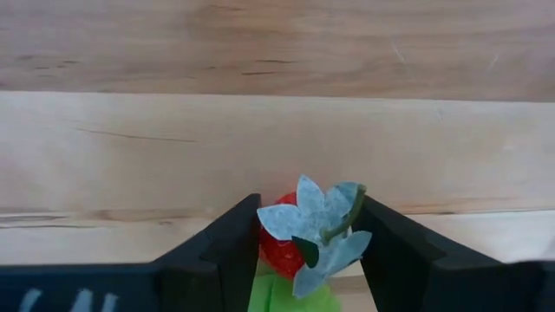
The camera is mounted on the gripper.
Q1. Checking: how far is the pale leaf cap at pixel (347, 208) from my camera right now?
1. 9.0 cm
2. 4.8 cm
A1. 1

Q2. How far do I shift left or right to line up with the pale leaf cap at pixel (347, 208) in centimetres?
A2. 1.0 cm to the right

Q3. is the gripper right of the red strawberry at pixel (279, 245)
1. Yes
2. No
A3. 1

